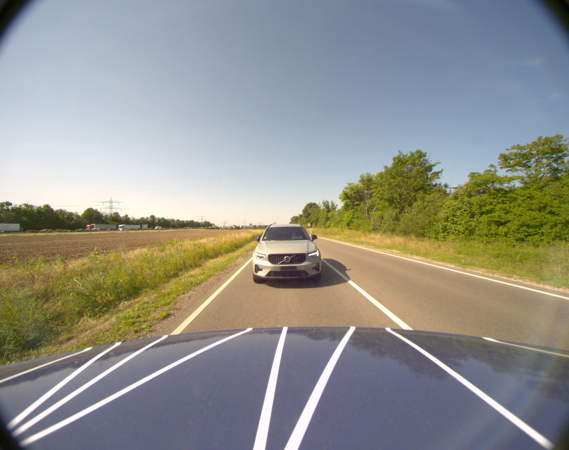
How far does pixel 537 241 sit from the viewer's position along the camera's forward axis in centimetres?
738

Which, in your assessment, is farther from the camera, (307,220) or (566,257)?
(307,220)

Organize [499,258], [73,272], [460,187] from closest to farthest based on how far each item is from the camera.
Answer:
[73,272], [499,258], [460,187]

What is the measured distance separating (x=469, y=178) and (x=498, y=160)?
1.26 metres

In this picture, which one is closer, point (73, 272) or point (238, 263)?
point (73, 272)

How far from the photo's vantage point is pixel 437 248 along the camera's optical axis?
36.2 ft

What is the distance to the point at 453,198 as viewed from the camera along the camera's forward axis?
36.7 feet

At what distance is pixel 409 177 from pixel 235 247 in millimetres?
15280

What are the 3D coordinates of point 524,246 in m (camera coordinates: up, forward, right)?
(-0.76, 7.82, 9.35)

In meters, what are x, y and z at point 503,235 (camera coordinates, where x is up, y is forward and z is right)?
(-0.36, 8.51, 9.27)

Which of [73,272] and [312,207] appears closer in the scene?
[73,272]

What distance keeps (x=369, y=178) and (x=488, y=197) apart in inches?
759

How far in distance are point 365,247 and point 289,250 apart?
11664 mm

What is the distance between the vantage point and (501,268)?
23.2ft

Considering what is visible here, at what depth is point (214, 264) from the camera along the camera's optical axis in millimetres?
9528

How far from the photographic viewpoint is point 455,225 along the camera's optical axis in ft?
36.0

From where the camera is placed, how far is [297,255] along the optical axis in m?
4.99

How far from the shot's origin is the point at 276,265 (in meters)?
4.79

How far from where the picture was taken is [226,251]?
1347 centimetres

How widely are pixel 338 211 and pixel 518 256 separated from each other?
2861 centimetres

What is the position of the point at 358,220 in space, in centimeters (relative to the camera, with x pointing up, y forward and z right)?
(91, 2606, 950)

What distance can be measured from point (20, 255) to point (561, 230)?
23971 mm

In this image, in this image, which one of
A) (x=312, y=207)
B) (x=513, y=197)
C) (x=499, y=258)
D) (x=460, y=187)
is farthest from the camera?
(x=312, y=207)
